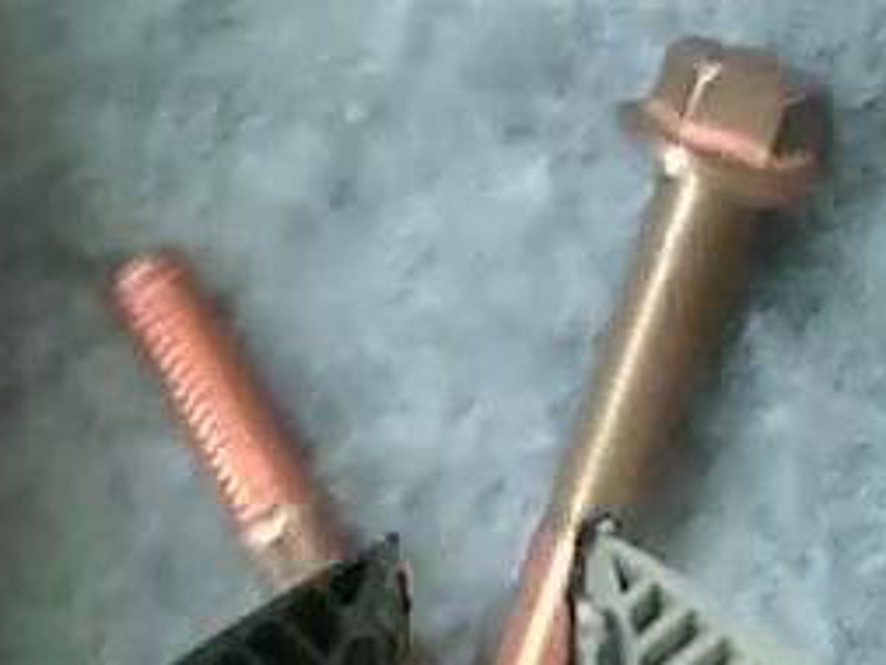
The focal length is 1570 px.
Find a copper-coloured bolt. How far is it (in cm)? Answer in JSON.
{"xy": [733, 124], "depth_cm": 13.8}
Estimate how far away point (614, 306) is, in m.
0.152
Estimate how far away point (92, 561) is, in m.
0.170
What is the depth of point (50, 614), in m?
0.172
